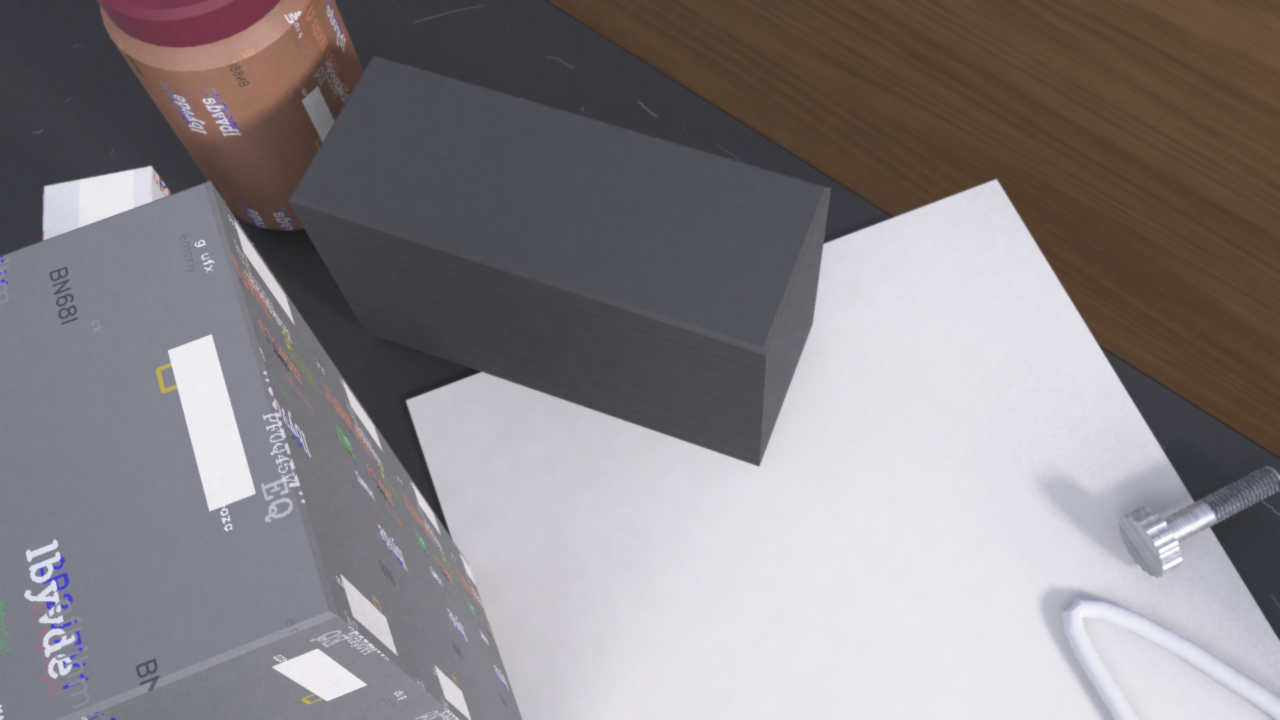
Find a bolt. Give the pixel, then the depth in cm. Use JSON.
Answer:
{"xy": [1189, 521], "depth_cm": 35.4}

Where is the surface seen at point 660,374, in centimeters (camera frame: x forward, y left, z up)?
(34.7, -0.6, -0.4)

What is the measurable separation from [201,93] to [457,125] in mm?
76

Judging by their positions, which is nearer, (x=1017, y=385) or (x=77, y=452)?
(x=77, y=452)

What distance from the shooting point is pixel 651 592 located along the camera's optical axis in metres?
0.37

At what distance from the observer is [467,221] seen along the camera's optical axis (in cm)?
33.0

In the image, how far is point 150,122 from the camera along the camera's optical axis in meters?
0.46

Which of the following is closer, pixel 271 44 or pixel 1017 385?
pixel 271 44

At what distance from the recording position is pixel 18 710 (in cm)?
15.6

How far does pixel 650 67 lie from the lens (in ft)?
1.48

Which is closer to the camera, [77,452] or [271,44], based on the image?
[77,452]

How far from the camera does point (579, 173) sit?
334 millimetres

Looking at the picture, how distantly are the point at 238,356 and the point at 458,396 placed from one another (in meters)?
0.22

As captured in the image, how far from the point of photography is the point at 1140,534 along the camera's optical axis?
1.156 feet

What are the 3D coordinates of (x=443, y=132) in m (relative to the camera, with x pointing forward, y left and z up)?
(0.343, 0.053, 0.061)

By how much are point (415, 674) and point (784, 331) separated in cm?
16.0

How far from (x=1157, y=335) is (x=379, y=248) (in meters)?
0.79

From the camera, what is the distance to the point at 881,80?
96.9 cm
